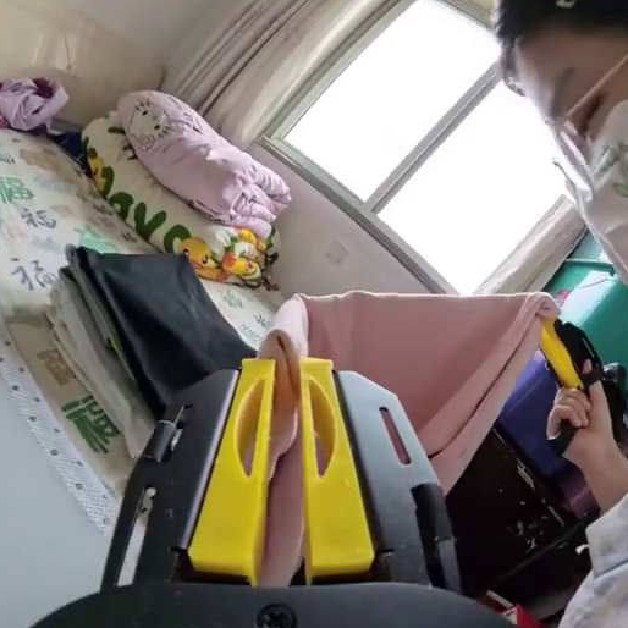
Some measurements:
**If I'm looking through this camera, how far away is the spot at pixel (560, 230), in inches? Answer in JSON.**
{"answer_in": 45.3}

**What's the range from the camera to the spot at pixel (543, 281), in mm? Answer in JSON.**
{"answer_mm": 1168}

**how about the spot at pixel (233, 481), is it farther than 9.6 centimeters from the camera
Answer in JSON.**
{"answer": false}

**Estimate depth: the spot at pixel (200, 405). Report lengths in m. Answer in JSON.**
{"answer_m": 0.093}

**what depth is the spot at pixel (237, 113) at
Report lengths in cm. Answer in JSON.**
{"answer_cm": 146.2}

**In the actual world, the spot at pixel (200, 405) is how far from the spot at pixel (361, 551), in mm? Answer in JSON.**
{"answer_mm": 59}

